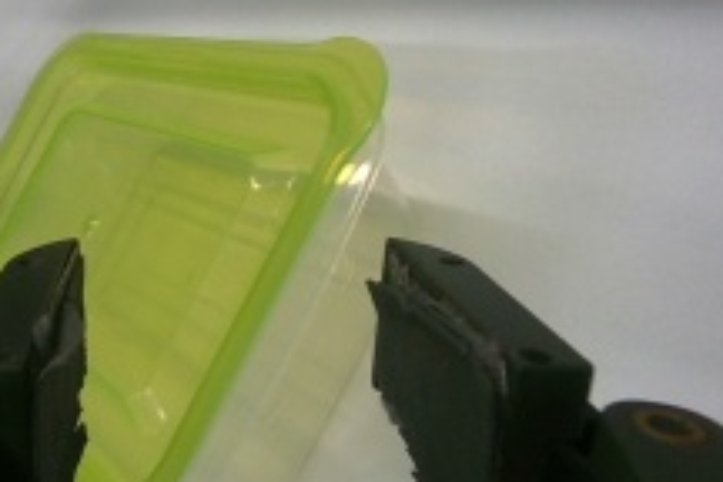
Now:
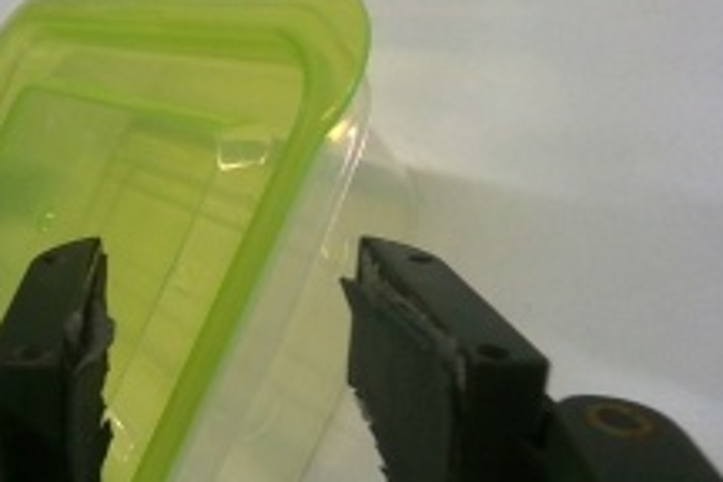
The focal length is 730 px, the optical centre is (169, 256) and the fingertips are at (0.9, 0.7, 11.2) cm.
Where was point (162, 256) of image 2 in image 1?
[189, 270]
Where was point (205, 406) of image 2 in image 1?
[225, 402]
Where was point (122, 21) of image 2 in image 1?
[163, 59]
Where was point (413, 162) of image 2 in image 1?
[414, 194]
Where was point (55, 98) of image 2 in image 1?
[96, 122]
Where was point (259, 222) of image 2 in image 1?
[282, 241]
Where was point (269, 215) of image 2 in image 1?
[291, 235]
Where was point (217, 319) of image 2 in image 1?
[239, 327]
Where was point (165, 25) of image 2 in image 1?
[204, 64]
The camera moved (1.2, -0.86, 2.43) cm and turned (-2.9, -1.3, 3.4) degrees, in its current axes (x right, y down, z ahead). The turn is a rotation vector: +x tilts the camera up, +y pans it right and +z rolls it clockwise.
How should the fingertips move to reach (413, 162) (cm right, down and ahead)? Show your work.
Match in image 1: (414, 194)
Lens distortion: small
With the camera's turn undone = (414, 194) rotated by (2.9, 1.3, -3.4) degrees = (429, 141)
Shift in y = 141 - 162 = -21 px
Pixels from centre = 141 - 256 = -115 px
Depth = (focal length · move down - pixels from centre · move ahead) / shift = (730 · (-0.86) - (-115) · 2.43) / (-21) = (-627.8 - (-279.45)) / (-21) = -348.35 / (-21) = 16.6 cm
Right of the camera = (x - centre x) · depth / focal length = (413 - 169) · 16.6 / 730 = 5.5 cm
Down from the camera = (y - centre y) · depth / focal length = (162 - 256) · 16.6 / 730 = -2.1 cm
From the fingertips = (right, down, depth) - fingertips = (5.5, -2.1, 16.6) - (0.9, 0.7, 11.2) = (4.6, -2.8, 5.4) cm
If I closed now, would that point be between the fingertips? no
